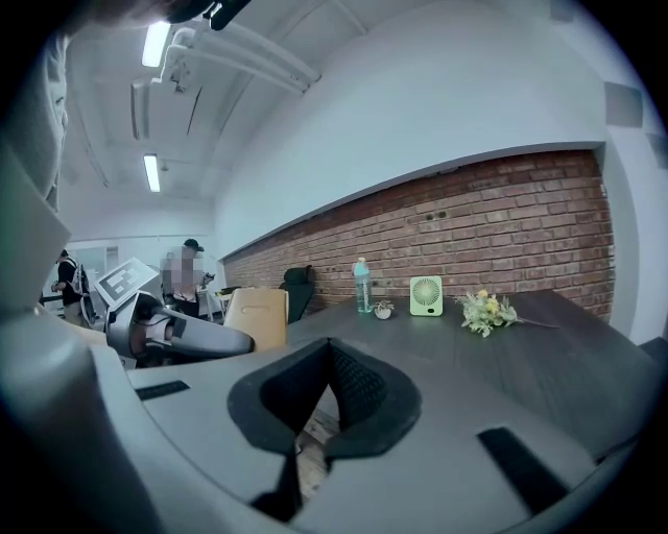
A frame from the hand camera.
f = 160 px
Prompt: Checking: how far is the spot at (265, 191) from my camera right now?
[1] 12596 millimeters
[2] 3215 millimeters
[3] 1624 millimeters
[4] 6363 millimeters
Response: [3] 1624 millimeters

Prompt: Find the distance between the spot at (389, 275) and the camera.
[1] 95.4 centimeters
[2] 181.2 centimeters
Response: [1] 95.4 centimeters

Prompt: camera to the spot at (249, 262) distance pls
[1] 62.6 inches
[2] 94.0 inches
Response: [2] 94.0 inches

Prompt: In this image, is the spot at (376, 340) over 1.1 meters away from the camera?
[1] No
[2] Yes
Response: [1] No

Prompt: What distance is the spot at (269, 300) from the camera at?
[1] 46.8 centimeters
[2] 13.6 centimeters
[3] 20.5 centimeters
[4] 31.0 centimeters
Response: [3] 20.5 centimeters

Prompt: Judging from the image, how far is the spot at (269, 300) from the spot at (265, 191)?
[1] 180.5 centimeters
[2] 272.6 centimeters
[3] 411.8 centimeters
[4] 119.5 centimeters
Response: [1] 180.5 centimeters

